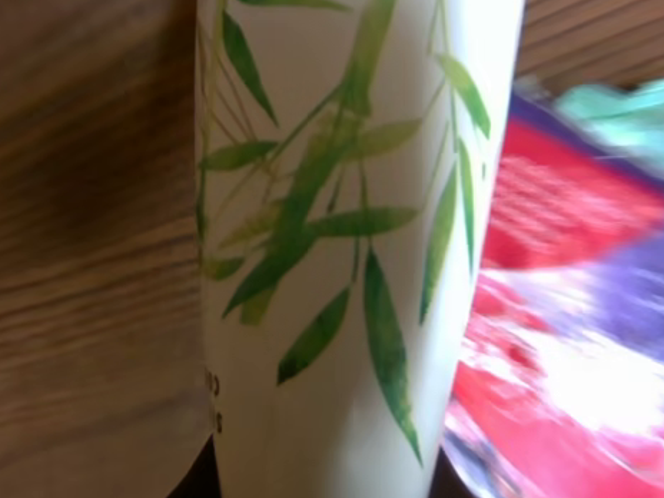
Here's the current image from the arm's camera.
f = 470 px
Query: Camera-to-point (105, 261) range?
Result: approx. 16.8 centimeters
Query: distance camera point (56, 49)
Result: approx. 14.1 centimeters
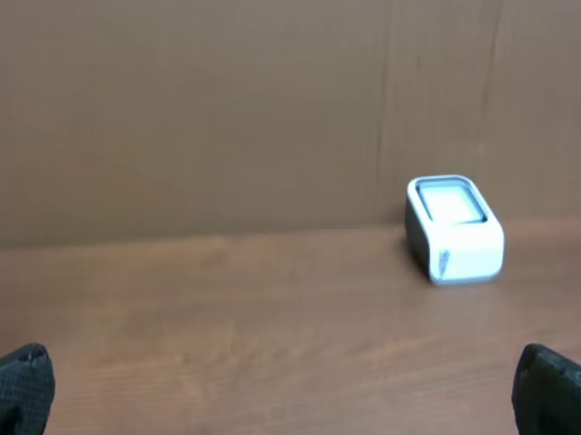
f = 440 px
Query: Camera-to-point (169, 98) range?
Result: approx. 57.7 centimeters
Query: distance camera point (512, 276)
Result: approx. 53.6 centimeters
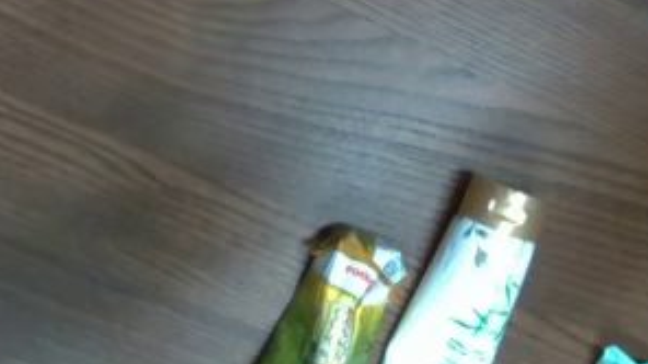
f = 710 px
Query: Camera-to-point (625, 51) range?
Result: approx. 44.3 centimeters
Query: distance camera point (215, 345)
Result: approx. 42.5 centimeters
